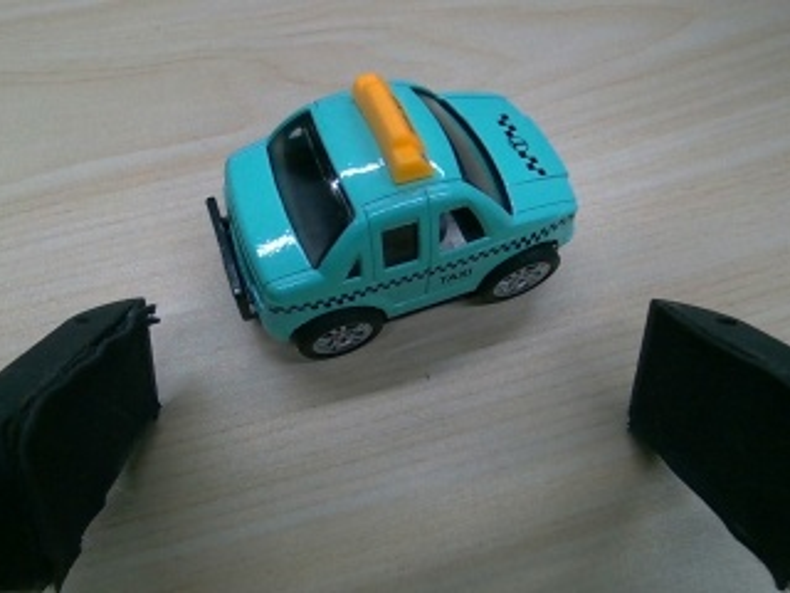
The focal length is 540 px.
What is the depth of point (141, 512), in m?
0.093
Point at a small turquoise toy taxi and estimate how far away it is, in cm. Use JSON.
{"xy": [398, 211], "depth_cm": 8.3}
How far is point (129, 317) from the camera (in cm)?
8.3
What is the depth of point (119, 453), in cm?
7.9
